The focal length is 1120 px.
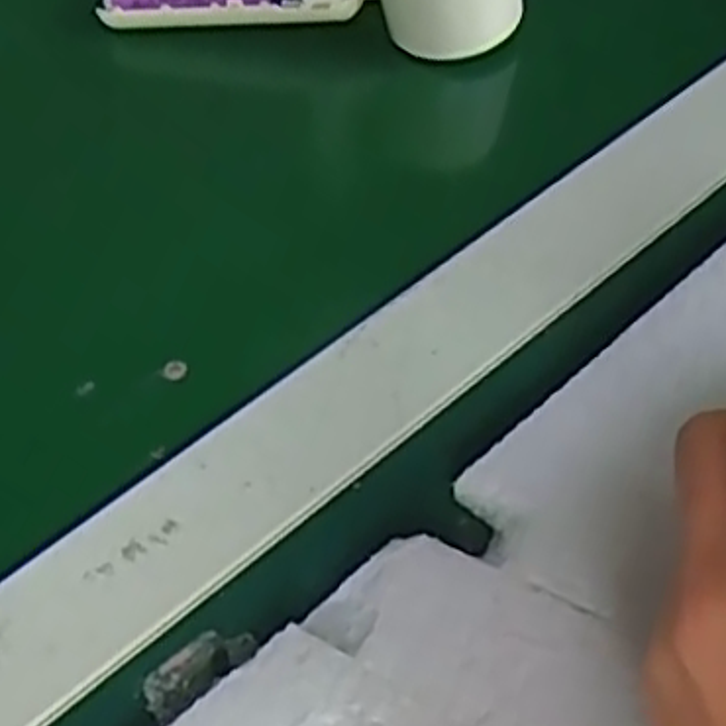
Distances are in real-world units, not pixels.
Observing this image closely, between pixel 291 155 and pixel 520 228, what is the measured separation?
15.2 centimetres

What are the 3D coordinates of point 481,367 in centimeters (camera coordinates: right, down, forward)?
(3.6, 0.1, 33.9)

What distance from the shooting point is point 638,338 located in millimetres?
329

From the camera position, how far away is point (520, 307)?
13.95 inches

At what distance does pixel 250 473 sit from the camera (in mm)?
323

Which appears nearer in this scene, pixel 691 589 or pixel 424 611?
pixel 691 589

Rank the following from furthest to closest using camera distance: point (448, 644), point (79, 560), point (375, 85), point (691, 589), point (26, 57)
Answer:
point (26, 57) → point (375, 85) → point (79, 560) → point (448, 644) → point (691, 589)

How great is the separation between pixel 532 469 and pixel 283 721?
0.09 meters

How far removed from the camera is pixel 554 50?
85.0 cm

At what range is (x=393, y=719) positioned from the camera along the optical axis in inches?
10.64

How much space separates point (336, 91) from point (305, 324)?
136 mm

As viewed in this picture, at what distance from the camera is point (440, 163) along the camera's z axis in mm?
477

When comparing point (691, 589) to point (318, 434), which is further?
point (318, 434)

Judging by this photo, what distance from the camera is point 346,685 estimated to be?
0.27 meters

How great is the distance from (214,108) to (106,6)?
0.199ft

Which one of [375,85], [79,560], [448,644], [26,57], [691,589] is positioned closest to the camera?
[691,589]

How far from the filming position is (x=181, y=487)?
31.9 cm

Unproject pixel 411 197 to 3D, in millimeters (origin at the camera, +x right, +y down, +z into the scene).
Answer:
(21, -74, 494)

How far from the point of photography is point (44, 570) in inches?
12.08

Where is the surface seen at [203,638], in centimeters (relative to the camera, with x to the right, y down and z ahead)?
(-4.1, 7.1, 29.5)

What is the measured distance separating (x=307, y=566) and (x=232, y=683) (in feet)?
0.13

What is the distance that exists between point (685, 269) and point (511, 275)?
56 millimetres

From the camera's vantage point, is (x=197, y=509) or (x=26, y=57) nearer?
(x=197, y=509)
